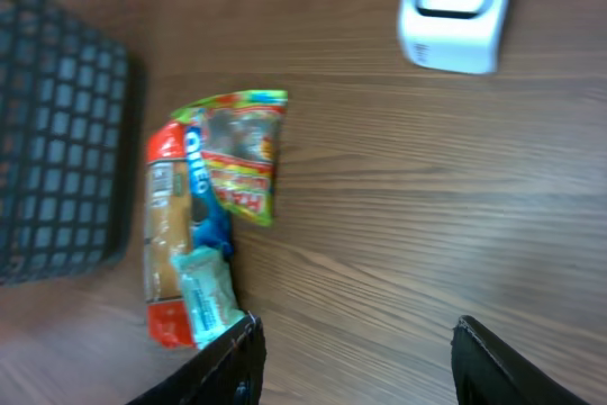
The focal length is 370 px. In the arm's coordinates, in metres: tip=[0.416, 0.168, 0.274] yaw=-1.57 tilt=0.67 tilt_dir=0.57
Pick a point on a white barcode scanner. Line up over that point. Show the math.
White barcode scanner: pixel (447, 28)
Spot straight below the gripper: (471, 270)
Error right in the picture: about -0.007 m
Error up in the picture: about 0.215 m
Picture right, in the arm's axes = (cos(yaw), sin(yaw)) = (cos(-1.57), sin(-1.57)) = (0.001, -1.000)
Picture up, in the arm's axes = (-sin(yaw), cos(yaw)) = (1.000, 0.001)
Move = error right * picture right + error up * picture up = -0.007 * (0.001, -1.000) + 0.215 * (1.000, 0.001) = (0.215, 0.007) m
Goal = tip + move = (0.416, 0.168) + (0.215, 0.007) = (0.631, 0.175) m
Distance to move = sqrt(0.215^2 + 0.007^2) = 0.215 m
Lined up already (within 0.02 m)? 0.215 >= 0.02, so no
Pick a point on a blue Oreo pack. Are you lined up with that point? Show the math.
Blue Oreo pack: pixel (210, 231)
Spot straight below the gripper: (471, 270)
Error right in the picture: about -0.307 m
Error up in the picture: about 0.040 m
Picture right, in the arm's axes = (cos(yaw), sin(yaw)) = (cos(-1.57), sin(-1.57)) = (0.001, -1.000)
Picture up, in the arm's axes = (-sin(yaw), cos(yaw)) = (1.000, 0.001)
Move = error right * picture right + error up * picture up = -0.307 * (0.001, -1.000) + 0.040 * (1.000, 0.001) = (0.040, 0.307) m
Goal = tip + move = (0.416, 0.168) + (0.040, 0.307) = (0.456, 0.475) m
Distance to move = sqrt(0.040^2 + 0.307^2) = 0.310 m
Lined up (within 0.02 m)? 0.310 >= 0.02, so no
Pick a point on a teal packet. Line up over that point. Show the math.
Teal packet: pixel (200, 266)
Spot straight below the gripper: (471, 270)
Error right in the picture: about -0.304 m
Error up in the picture: about -0.002 m
Picture right, in the arm's axes = (cos(yaw), sin(yaw)) = (cos(-1.57), sin(-1.57)) = (0.001, -1.000)
Picture up, in the arm's axes = (-sin(yaw), cos(yaw)) = (1.000, 0.001)
Move = error right * picture right + error up * picture up = -0.304 * (0.001, -1.000) + (-0.002) * (1.000, 0.001) = (-0.002, 0.304) m
Goal = tip + move = (0.416, 0.168) + (-0.002, 0.304) = (0.414, 0.472) m
Distance to move = sqrt((-0.002)^2 + 0.304^2) = 0.304 m
Lined up already (within 0.02 m)? 0.304 >= 0.02, so no
